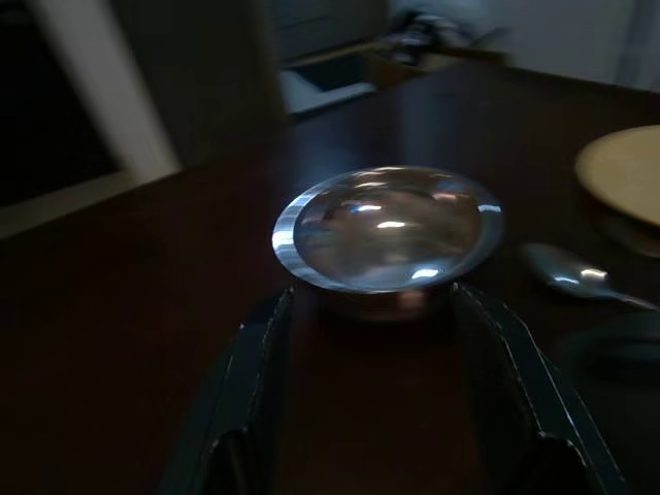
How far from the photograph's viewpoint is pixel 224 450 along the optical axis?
0.210ft

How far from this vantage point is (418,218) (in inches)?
14.05

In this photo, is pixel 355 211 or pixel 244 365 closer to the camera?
pixel 244 365

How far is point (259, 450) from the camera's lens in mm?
68

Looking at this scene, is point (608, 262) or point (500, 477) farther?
point (608, 262)

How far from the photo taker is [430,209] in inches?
13.95

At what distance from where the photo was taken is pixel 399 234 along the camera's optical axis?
1.162 feet

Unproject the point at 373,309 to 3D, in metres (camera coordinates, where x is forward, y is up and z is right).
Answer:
(0.279, -0.043, 0.028)

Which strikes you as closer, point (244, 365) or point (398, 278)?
point (244, 365)

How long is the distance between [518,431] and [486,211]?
270mm

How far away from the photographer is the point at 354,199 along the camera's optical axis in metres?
0.37

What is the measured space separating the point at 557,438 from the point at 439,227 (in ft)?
0.95

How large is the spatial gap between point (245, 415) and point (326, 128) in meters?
0.63

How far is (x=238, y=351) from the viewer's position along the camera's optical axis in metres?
0.08

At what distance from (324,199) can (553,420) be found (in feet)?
1.00

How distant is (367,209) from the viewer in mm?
367

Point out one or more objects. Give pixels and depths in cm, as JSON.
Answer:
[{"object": "spoon", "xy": [578, 279], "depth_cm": 31.0}]

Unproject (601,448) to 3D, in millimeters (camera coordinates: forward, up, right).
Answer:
(62, -30, 40)
